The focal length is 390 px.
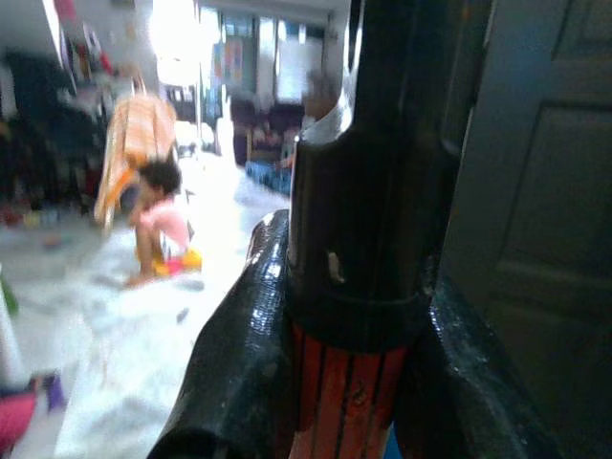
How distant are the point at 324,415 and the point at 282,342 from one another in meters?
0.02

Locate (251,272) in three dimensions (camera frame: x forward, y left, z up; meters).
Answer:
(0.071, 0.010, -0.008)

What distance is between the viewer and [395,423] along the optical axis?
0.225 ft

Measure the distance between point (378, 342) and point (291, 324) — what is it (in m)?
0.01

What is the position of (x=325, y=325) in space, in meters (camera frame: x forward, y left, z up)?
(0.061, -0.003, -0.015)

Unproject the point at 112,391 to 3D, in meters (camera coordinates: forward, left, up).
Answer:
(1.190, 0.594, -0.491)

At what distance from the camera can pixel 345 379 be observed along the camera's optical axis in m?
0.06

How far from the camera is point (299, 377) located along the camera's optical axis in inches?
2.64

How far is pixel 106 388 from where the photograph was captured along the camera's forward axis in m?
1.20

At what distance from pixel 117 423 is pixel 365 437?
1.25 m

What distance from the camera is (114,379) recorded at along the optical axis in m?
1.24

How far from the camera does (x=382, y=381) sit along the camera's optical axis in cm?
6.4

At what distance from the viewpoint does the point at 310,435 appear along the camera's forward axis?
0.07m

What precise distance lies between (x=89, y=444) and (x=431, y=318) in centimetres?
125.2

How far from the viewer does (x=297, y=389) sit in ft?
0.22

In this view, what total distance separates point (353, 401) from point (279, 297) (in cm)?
2.2

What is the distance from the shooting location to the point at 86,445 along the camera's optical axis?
3.344ft
